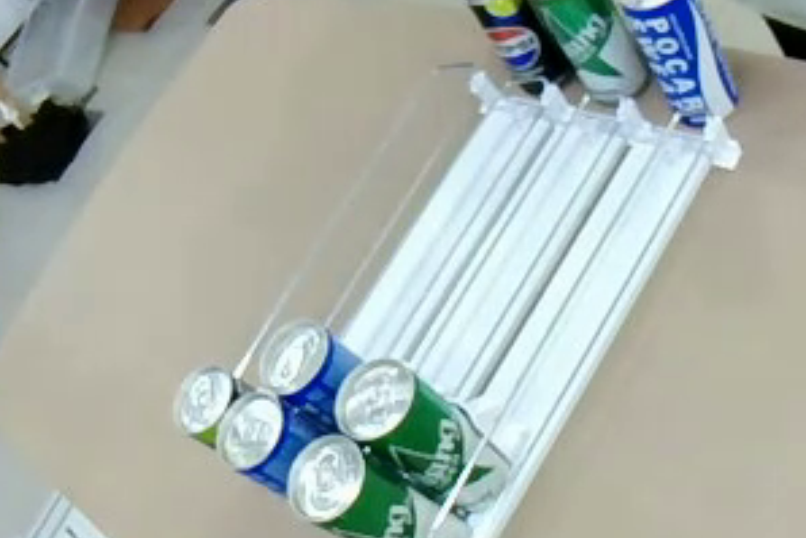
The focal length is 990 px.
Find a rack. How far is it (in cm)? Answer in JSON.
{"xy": [504, 290], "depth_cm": 72.5}
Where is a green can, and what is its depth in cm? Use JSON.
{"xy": [409, 425], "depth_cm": 55.0}
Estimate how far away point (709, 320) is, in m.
0.642
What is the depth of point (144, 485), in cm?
82.9
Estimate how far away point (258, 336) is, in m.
0.842
